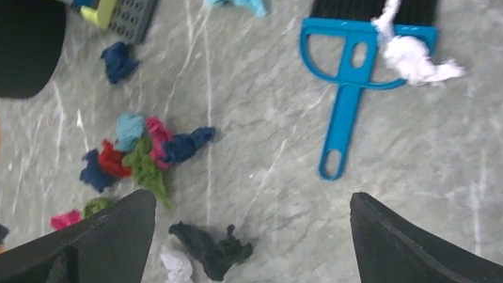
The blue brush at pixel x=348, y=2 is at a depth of 32 centimeters.
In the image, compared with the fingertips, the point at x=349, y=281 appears lower.
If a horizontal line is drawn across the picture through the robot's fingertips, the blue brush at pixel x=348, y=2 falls above it.
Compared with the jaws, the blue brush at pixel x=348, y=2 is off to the right.
